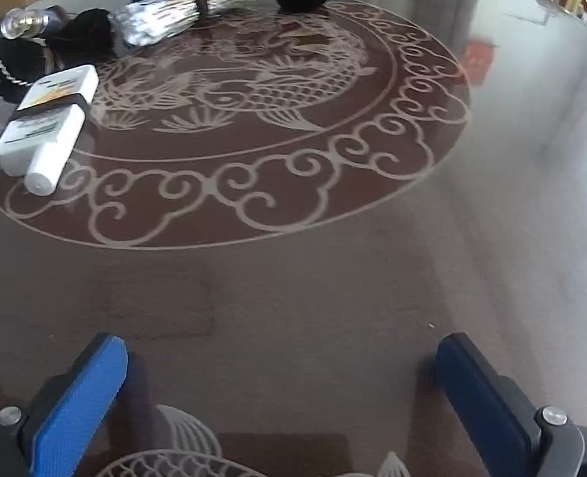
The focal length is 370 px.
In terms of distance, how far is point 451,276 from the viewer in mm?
132

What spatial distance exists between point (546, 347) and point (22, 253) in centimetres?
22.2

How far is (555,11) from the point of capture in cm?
42.0

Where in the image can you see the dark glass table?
[333, 287]

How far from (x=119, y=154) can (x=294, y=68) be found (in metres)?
0.120

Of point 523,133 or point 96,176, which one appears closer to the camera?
point 96,176

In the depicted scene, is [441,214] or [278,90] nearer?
[441,214]

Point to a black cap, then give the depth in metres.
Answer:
(14, 66), 0.167 metres

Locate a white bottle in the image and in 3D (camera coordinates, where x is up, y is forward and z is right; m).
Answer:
(46,123), at (0.061, 0.158, -0.131)

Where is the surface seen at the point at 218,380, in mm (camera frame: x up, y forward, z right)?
(-45, 108, -23)

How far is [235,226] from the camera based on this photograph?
0.469 ft

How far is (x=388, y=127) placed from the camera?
0.599ft

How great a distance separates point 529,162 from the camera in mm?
174

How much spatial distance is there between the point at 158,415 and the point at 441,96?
22.2cm

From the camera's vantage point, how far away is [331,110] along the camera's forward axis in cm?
18.9

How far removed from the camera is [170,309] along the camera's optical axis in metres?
0.122

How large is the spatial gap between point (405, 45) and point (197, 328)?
0.249 m

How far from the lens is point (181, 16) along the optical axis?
23.6 cm

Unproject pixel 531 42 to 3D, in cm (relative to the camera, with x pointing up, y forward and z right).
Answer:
(21.0, 29.6, 26.0)

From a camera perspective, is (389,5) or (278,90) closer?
(278,90)
